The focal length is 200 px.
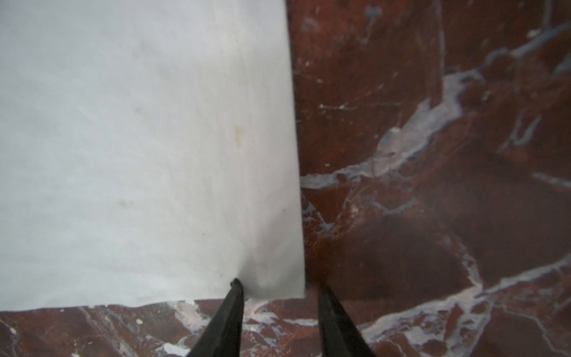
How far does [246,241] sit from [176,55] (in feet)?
0.23

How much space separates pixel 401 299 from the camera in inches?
3.73

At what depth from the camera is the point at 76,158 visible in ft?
0.25

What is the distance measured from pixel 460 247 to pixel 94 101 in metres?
0.15

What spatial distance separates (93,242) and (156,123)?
0.06m

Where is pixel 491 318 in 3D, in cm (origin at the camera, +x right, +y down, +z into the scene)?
(10.1, 6.1, 9.5)

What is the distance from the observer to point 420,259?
0.09 meters

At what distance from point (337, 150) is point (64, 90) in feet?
0.32

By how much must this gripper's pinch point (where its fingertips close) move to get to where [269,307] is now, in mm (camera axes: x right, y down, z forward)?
(-3, 10, 7)

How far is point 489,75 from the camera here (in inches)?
2.46

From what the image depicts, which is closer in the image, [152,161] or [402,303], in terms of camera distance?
[152,161]

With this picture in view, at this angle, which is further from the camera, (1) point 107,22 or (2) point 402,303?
(2) point 402,303

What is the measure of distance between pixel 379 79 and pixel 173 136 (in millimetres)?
72

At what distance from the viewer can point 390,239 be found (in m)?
0.08

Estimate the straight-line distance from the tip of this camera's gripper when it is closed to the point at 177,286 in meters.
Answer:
0.05

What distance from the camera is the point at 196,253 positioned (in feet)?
0.30

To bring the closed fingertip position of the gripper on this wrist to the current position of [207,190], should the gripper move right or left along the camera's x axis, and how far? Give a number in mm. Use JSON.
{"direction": "left", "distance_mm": 27}

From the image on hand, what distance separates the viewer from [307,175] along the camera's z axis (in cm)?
7.7

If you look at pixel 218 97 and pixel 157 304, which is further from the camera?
pixel 157 304

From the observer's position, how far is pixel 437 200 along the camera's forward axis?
7.7 cm

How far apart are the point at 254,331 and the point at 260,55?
12.2cm

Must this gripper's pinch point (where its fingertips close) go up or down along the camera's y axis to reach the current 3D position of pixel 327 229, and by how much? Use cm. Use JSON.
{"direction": "up", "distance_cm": 3.1}

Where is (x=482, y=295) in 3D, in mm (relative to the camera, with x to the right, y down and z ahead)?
(93, 49, 91)

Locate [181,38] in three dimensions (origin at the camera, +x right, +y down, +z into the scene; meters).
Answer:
(-0.030, -0.041, 0.062)

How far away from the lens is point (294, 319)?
0.10 metres
